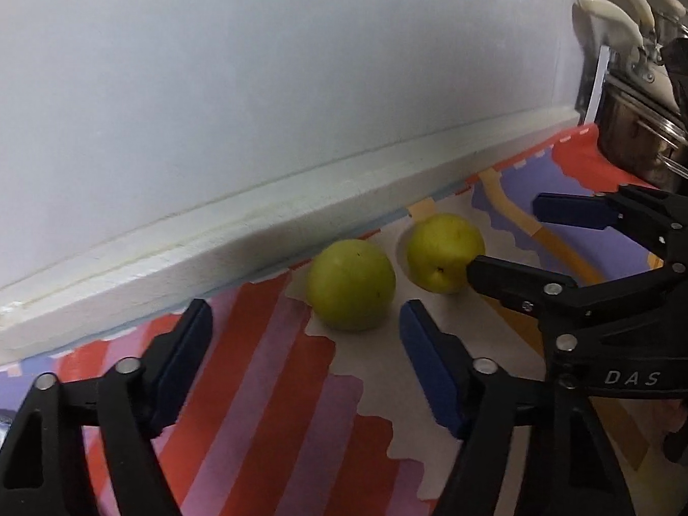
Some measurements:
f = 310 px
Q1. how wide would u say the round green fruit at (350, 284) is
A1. 46mm

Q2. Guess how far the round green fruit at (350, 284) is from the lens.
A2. 150mm

